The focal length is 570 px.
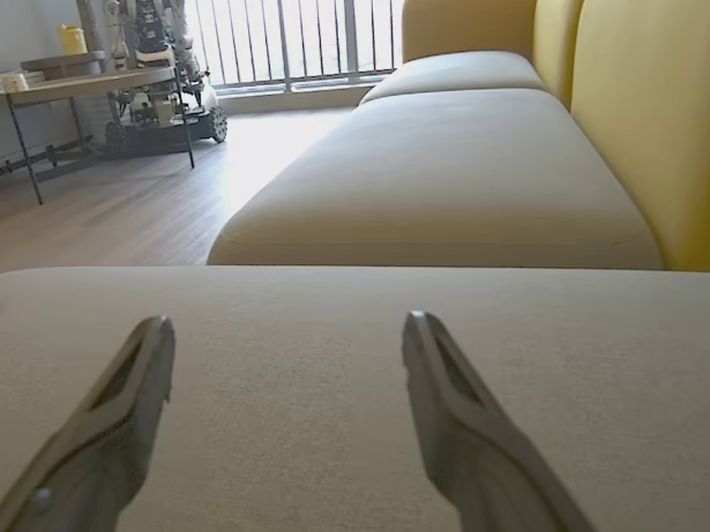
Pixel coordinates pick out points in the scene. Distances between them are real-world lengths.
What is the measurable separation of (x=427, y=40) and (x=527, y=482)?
3.068 m

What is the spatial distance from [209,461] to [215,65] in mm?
4376

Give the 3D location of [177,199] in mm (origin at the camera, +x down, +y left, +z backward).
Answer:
(-268, 710, -2218)

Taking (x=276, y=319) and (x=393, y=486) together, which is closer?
(x=393, y=486)

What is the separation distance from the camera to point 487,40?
2.792 metres

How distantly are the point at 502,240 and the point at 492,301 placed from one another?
27.0 centimetres

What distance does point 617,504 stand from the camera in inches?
10.40

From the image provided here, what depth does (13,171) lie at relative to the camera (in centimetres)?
298.9

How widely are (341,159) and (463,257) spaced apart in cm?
41.3

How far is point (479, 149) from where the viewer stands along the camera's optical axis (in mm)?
1008

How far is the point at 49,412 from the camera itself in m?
0.344

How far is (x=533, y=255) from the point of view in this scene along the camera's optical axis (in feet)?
2.281

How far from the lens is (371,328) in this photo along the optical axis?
417 millimetres

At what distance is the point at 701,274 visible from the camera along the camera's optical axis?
49.2 cm

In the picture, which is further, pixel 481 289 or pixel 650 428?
pixel 481 289

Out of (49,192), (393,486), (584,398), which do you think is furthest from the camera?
(49,192)

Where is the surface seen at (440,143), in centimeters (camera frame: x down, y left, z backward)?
(-22.0, -15.1, -106.4)

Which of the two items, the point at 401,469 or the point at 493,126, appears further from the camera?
the point at 493,126

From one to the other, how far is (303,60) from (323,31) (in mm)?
243

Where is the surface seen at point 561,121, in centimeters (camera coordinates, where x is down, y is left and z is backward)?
(-29.0, -41.2, -121.9)

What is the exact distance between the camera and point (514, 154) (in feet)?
3.164

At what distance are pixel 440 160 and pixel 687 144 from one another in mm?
356

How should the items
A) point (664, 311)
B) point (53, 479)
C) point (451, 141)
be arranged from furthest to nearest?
1. point (451, 141)
2. point (664, 311)
3. point (53, 479)
